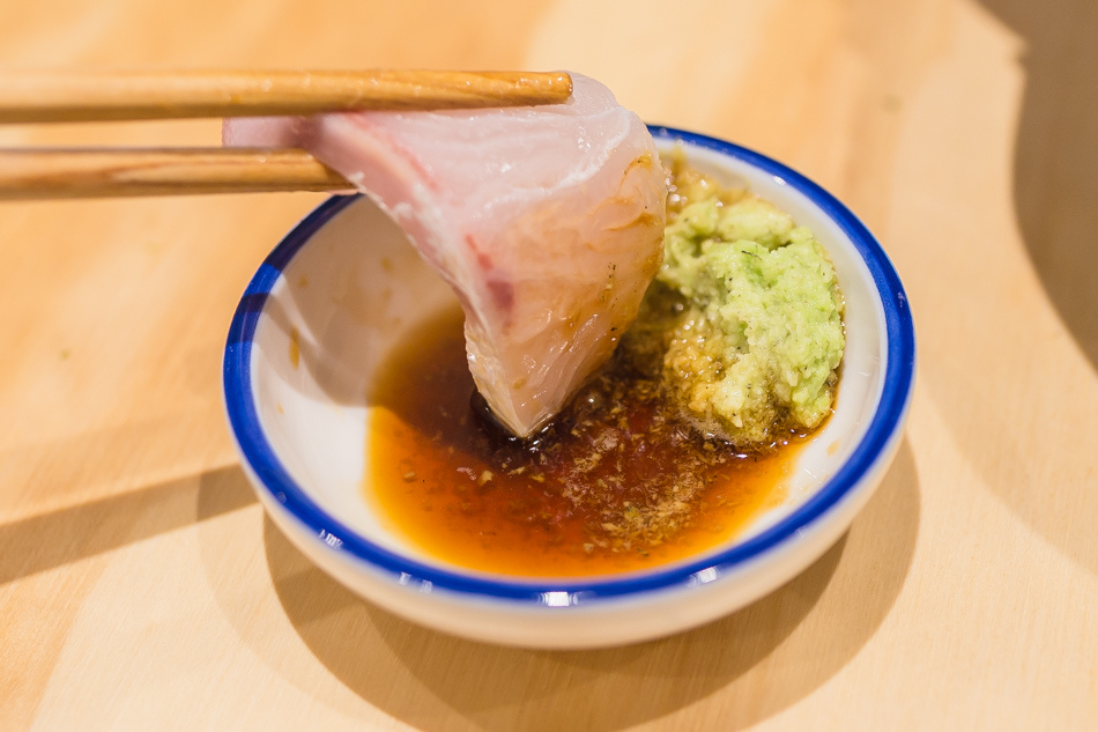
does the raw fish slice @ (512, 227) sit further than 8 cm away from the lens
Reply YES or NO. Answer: YES
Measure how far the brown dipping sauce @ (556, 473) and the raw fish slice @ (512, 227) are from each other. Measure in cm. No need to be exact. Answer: 4
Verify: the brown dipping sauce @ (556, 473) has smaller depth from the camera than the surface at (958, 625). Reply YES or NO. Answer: NO
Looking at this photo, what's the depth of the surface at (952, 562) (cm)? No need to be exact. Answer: 16
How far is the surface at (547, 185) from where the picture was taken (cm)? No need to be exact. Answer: 15
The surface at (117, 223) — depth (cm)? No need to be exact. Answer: 22
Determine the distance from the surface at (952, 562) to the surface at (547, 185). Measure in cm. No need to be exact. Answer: 8
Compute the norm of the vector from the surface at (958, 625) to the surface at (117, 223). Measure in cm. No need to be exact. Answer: 17
